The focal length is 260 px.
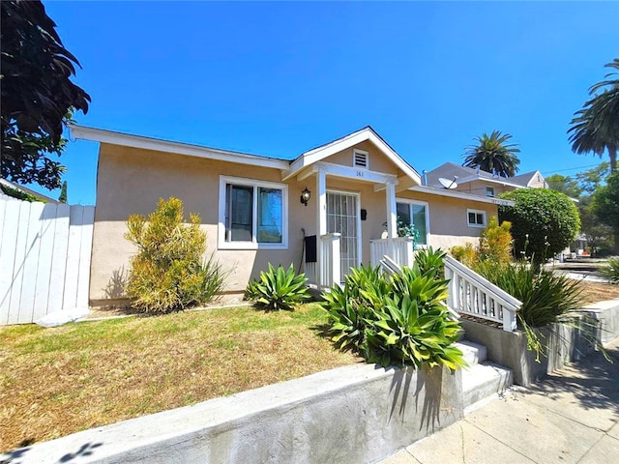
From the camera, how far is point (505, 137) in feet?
104

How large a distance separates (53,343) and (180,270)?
186cm

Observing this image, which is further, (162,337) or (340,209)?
(340,209)

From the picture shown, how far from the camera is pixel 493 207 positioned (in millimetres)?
11977

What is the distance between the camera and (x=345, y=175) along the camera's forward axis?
6.70 m

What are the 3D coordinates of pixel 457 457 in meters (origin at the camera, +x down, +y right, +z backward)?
(2.11, 1.39, -2.42)

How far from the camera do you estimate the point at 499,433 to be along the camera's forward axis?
273 centimetres

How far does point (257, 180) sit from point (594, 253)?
152ft

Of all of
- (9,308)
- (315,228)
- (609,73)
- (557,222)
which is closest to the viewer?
(9,308)

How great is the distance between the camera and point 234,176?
6328 millimetres

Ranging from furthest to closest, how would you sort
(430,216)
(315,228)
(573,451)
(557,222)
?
(557,222) > (430,216) > (315,228) > (573,451)

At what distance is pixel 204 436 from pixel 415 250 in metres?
8.56

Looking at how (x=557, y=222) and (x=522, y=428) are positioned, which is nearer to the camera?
(x=522, y=428)

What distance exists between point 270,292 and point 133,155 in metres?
4.08

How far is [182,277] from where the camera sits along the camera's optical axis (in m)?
4.79

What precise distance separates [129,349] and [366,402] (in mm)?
2814

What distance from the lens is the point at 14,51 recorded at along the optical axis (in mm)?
4176

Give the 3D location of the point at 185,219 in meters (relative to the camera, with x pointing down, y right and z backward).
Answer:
(-0.27, -2.74, -5.71)

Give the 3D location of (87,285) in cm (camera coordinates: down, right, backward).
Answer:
(103, -425, -496)

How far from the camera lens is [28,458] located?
150 cm

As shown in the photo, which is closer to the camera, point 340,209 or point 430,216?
point 340,209

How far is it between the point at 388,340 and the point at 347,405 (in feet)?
2.49

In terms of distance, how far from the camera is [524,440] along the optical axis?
103 inches
